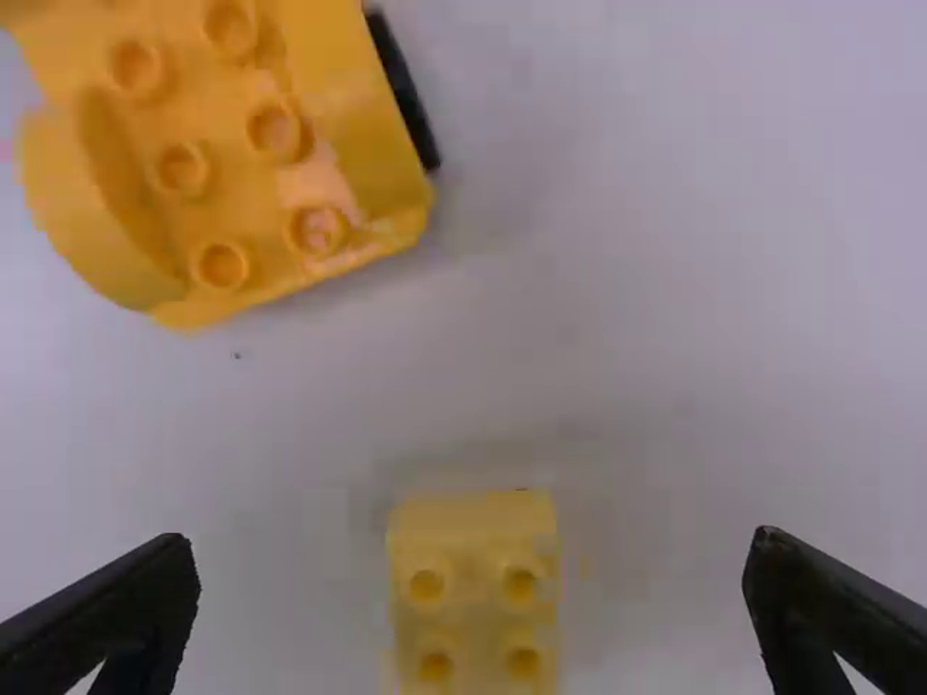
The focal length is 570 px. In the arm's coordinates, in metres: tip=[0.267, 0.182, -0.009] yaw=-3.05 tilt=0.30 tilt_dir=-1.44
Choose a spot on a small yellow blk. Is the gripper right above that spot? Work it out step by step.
Small yellow blk: at (475, 595)
Spot straight below the gripper: (469, 548)
Error right in the image ≈ 0.001 m
Error up in the image ≈ -0.008 m
Image right, in the arm's axes = (cos(yaw), sin(yaw)) = (cos(-3.05), sin(-3.05)) = (-0.996, -0.091)
Image up, in the arm's axes = (-sin(yaw), cos(yaw)) = (0.091, -0.996)
Move = error right * image right + error up * image up = 0.001 * (-0.996, -0.091) + (-0.008) * (0.091, -0.996) = (-0.002, 0.008) m
Target = tip + move = (0.267, 0.182) + (-0.002, 0.008) = (0.265, 0.190) m
Length of the move = sqrt((-0.002)^2 + 0.008^2) = 0.008 m
Lined up (within 0.02 m)? 0.008 < 0.02, so yes
